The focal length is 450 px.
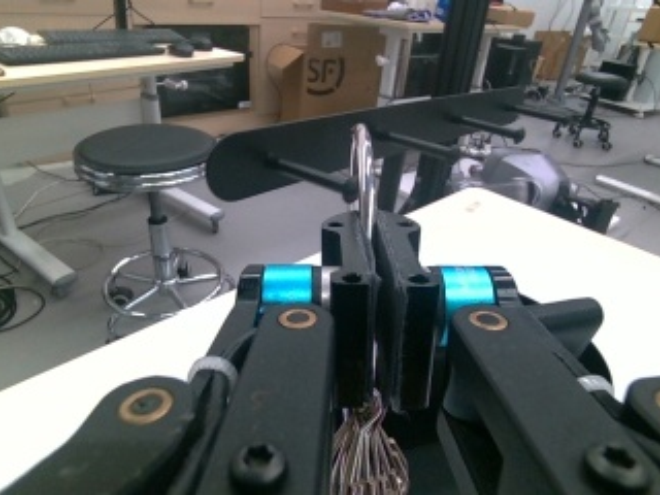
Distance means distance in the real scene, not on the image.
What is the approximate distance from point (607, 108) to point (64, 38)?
4.44 m

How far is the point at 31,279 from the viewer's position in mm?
1403

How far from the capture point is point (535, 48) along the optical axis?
3.94 metres

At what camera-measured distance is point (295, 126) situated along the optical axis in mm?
169

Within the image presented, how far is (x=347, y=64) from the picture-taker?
2.45m

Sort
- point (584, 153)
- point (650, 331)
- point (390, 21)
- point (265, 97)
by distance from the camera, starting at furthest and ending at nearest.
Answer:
1. point (584, 153)
2. point (265, 97)
3. point (390, 21)
4. point (650, 331)

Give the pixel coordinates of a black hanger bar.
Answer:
[304, 155]

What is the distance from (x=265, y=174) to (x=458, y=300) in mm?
100

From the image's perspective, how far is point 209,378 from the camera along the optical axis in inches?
2.63

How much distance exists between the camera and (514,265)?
1.561 feet

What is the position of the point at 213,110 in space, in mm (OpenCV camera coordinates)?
(-691, -814, 2648)

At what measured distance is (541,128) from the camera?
334.7 cm

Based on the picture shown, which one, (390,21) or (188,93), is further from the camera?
(188,93)

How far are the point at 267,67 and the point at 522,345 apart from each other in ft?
9.01

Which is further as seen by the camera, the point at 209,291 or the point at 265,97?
the point at 265,97

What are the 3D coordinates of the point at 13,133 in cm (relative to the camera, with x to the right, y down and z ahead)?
(-101.1, -36.6, 141.4)

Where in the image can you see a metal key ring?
(364,163)

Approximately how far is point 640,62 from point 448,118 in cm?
508.9

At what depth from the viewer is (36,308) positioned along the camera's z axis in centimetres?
128.7
